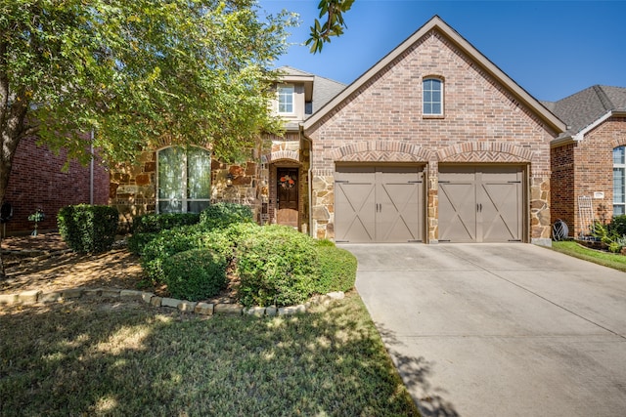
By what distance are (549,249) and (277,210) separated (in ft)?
30.1

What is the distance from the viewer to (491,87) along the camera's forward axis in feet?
29.2

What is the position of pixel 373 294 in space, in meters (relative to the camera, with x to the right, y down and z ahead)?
(1.02, 1.46, 4.69)

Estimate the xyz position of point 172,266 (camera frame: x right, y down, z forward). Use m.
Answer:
(-2.14, 0.88, 4.23)

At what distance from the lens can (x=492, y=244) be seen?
28.6 ft

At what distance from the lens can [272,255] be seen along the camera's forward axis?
4.10 m

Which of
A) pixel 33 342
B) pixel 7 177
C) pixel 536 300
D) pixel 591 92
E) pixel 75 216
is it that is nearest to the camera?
pixel 33 342

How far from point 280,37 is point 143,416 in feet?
25.4

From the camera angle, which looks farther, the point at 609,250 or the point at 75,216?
the point at 609,250

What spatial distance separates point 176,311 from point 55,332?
132 centimetres

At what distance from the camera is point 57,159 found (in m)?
12.0

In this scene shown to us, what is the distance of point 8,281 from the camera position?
5082 mm

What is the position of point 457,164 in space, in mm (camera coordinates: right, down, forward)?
(4624, -1411, 8875)

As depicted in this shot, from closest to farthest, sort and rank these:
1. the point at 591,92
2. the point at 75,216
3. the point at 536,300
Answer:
the point at 536,300, the point at 75,216, the point at 591,92

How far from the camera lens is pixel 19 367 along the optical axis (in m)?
2.68

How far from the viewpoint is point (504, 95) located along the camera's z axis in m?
8.88

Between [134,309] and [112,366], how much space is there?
1.56 m

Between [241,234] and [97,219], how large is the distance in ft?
15.0

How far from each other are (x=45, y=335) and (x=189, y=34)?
5040 mm

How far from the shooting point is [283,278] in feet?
13.3

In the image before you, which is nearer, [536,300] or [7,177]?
[536,300]

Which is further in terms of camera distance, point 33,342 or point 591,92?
point 591,92

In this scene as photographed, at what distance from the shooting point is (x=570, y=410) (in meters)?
2.21
